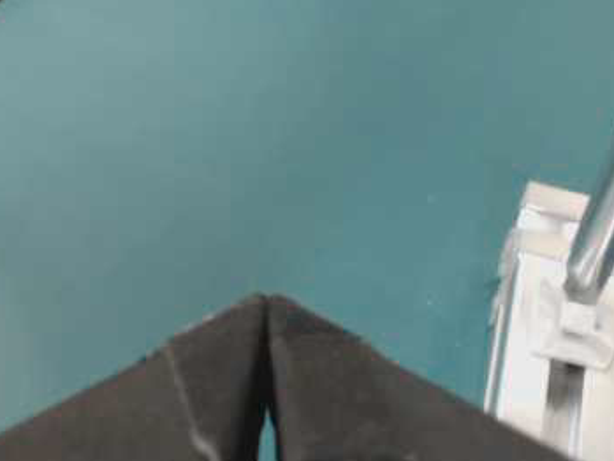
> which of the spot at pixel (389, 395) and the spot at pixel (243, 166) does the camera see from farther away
The spot at pixel (243, 166).
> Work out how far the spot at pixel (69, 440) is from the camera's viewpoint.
0.087 metres.
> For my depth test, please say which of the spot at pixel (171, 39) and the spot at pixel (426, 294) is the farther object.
The spot at pixel (171, 39).
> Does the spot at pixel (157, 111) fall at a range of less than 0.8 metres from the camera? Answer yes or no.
Yes.
